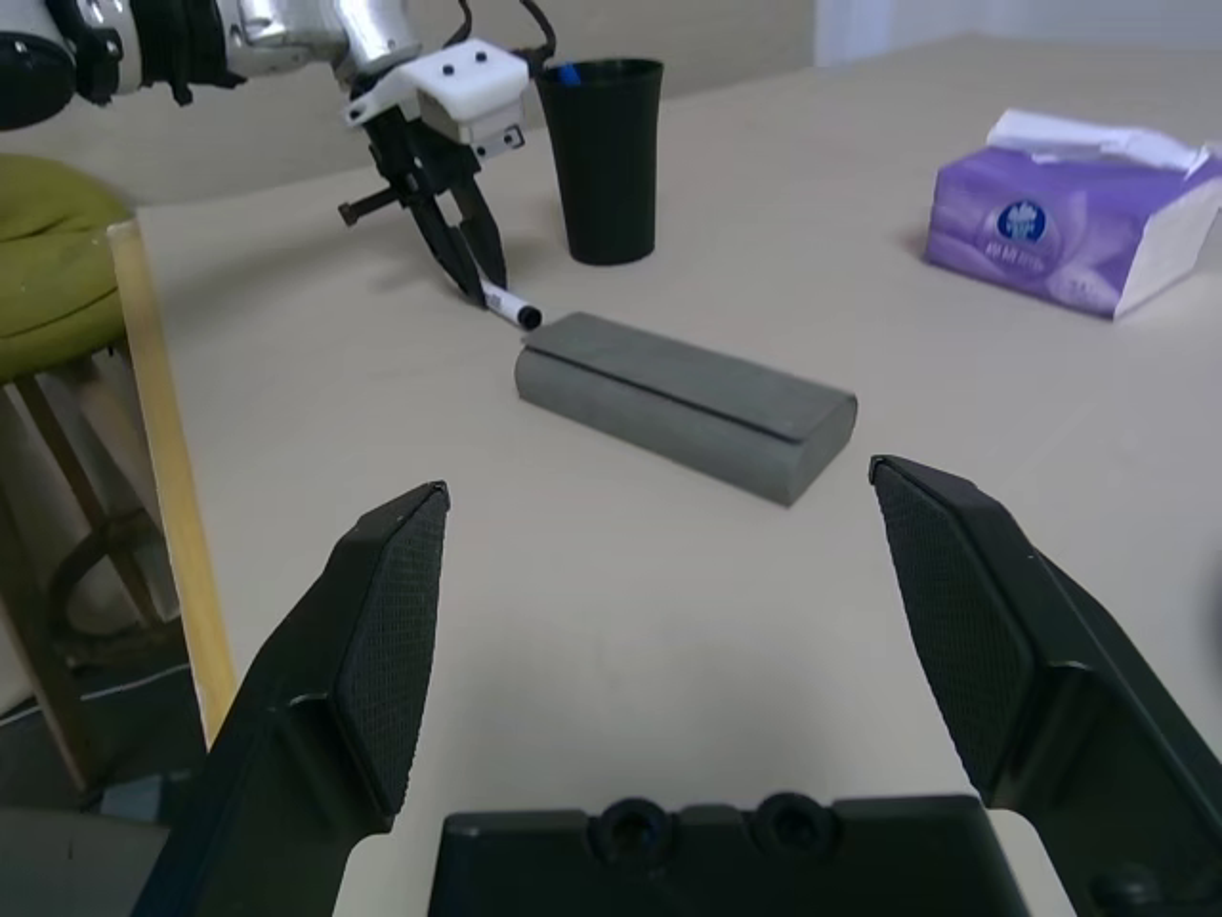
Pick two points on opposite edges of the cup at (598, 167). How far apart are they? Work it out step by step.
Physical span ≈ 13.4 cm
Edges: (598, 60), (598, 264)
Apparent span = 264 − 60 = 204 px
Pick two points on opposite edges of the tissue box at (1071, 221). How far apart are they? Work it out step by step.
Physical span ≈ 10.3 cm
Edges: (1051, 302), (1096, 124)
Apparent span = √((1096 − 1051)² + (302 − 124)²) = 184 px
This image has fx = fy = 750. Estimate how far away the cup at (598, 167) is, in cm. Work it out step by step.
Depth = focal length × physical span ÷ apparent span = 750 × 13.4 ÷ 204 = 49.3 cm
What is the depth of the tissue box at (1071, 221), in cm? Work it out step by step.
Depth = focal length × physical span ÷ apparent span = 750 × 10.3 ÷ 184 = 42.0 cm
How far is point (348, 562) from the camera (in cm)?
10.0
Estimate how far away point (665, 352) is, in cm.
35.7
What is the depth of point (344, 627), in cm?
8.8
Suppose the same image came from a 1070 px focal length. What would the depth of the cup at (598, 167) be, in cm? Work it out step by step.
Depth = focal length × physical span ÷ apparent span = 1070 × 13.4 ÷ 204 = 70.3 cm
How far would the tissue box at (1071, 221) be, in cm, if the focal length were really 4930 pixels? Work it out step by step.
Depth = focal length × physical span ÷ apparent span = 4930 × 10.3 ÷ 184 = 276.0 cm
